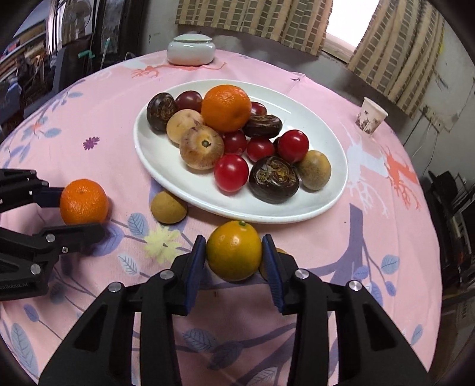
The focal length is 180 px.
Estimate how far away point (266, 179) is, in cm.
15.4
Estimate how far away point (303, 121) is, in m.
0.254
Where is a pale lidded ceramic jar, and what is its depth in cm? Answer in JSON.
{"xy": [191, 49], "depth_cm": 35.1}
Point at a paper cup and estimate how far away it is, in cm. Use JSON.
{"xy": [371, 118], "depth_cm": 30.8}
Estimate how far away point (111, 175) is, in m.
0.157
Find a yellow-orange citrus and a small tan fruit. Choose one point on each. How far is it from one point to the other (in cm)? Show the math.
Yellow-orange citrus: at (233, 251), depth ≈ 10.5 cm
Small tan fruit: at (168, 206), depth ≈ 12.9 cm
Offset in the image plane ≈ 5.4 cm
Depth offset = 12.9 - 10.5 = 2.4 cm
Total distance = sqrt(offset in the image plane^2 + depth offset^2) = sqrt(5.4^2 + 2.4^2) = 5.9 cm
